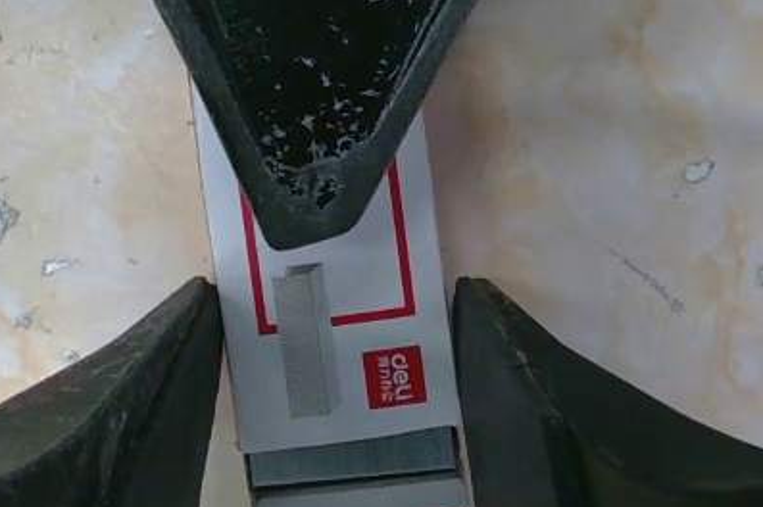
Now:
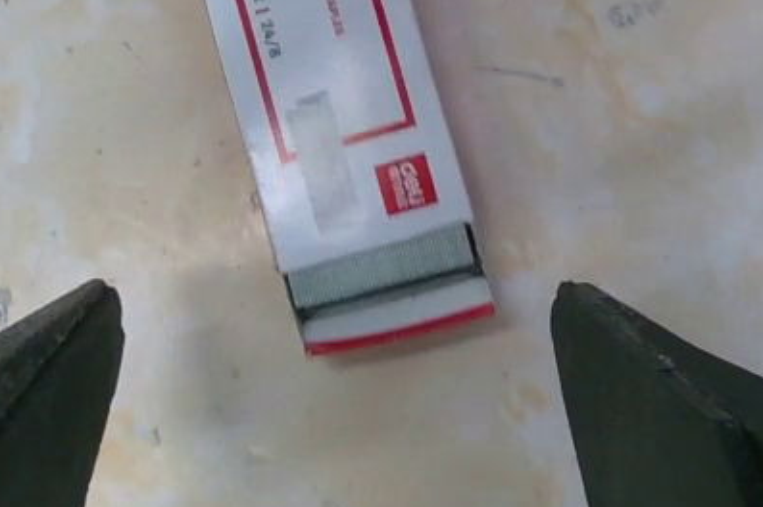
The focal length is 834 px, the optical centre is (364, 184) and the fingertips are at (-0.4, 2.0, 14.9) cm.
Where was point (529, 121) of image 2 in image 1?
[629, 329]
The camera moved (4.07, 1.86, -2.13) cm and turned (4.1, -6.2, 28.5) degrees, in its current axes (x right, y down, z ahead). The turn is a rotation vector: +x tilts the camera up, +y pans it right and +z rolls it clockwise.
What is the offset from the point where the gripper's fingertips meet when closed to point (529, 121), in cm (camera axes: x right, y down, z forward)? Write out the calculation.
In image 1: (629, 329)
Lens distortion: small
Without the rotation = (629, 329) rotated by (-4.1, 6.2, -28.5) degrees = (787, 221)
Parallax in x = 787 - 529 = 258 px
Pixels from centre = 787 - 364 = 423 px
Depth = (focal length · move right - pixels from centre · move ahead) / parallax = (834 · 4.07 - 423 · (-2.13)) / 258 = (3394.38 - (-900.99)) / 258 = 4295.37 / 258 = 16.6 cm
Right of the camera = (x - centre x) · depth / focal length = (529 - 364) · 16.6 / 834 = 3.3 cm
Down from the camera = (y - centre y) · depth / focal length = (121 - 184) · 16.6 / 834 = -1.3 cm
Offset = (right, down, depth) - fingertips = (3.3, -1.3, 16.6) - (-0.4, 2.0, 14.9) = (3.7, -3.3, 1.7) cm
Between the fingers? no
